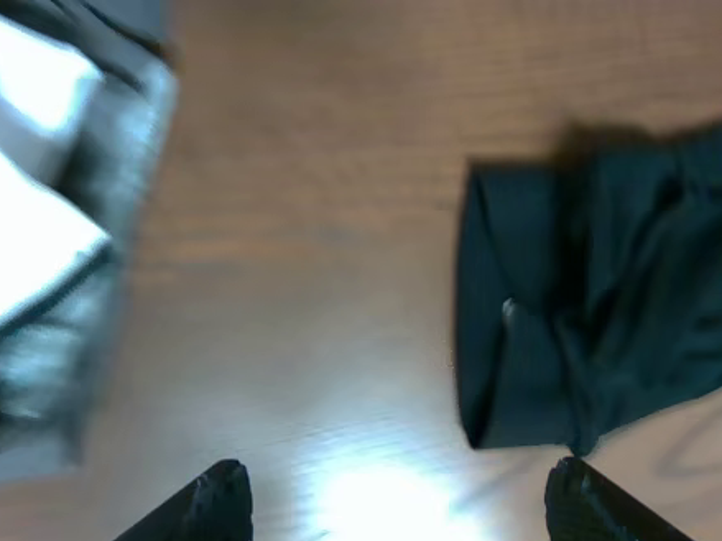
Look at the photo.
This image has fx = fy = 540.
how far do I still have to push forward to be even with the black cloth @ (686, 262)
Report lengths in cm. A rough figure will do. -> About 26 cm.
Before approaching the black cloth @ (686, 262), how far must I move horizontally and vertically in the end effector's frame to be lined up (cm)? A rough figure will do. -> 19 cm right, then 6 cm down.
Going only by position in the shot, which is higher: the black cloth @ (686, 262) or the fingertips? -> The black cloth @ (686, 262).
